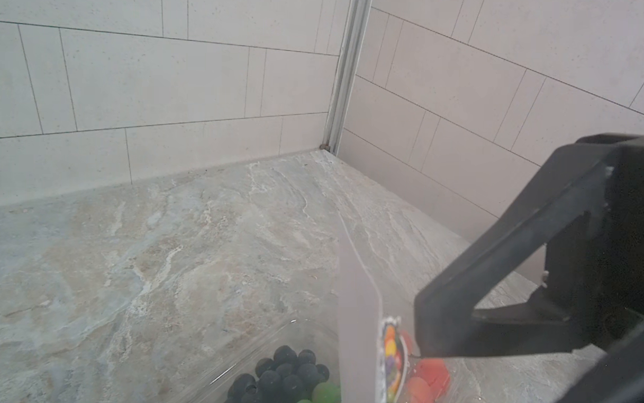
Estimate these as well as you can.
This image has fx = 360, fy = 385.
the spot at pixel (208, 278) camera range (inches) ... 17.7
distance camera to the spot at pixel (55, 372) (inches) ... 13.0
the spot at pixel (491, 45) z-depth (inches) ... 24.3
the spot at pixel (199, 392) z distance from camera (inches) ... 13.1
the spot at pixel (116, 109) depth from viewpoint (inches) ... 22.1
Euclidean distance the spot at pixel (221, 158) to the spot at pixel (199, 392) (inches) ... 18.0
